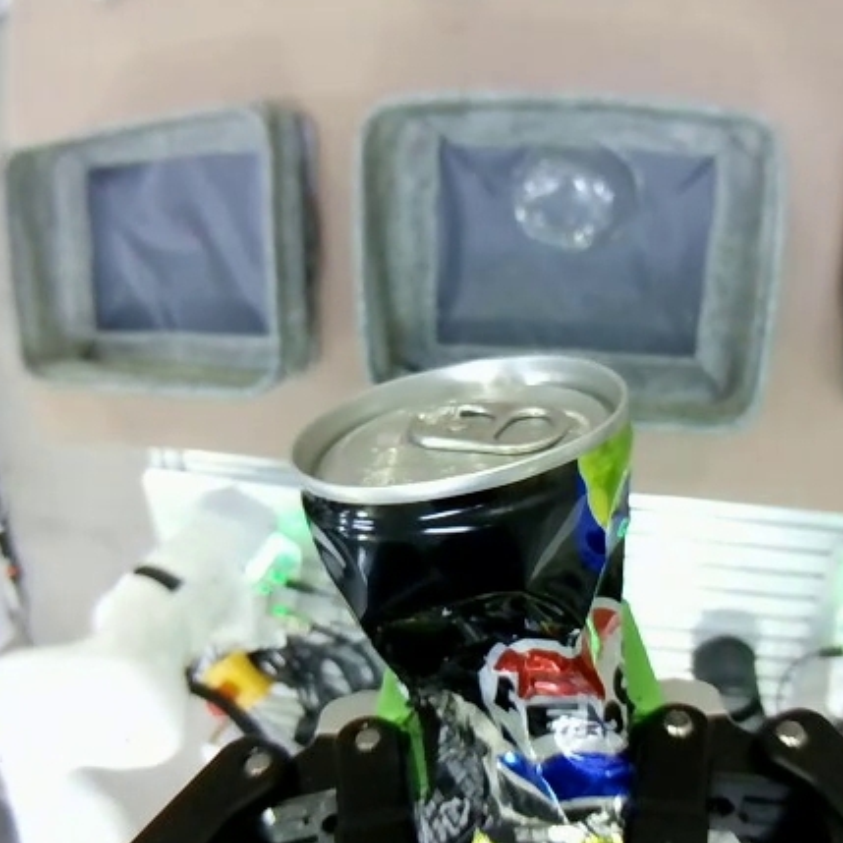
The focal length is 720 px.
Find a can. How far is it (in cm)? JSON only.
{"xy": [466, 488], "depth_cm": 11.0}
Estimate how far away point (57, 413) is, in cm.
67.3
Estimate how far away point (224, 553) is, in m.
0.755
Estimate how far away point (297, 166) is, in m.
0.504
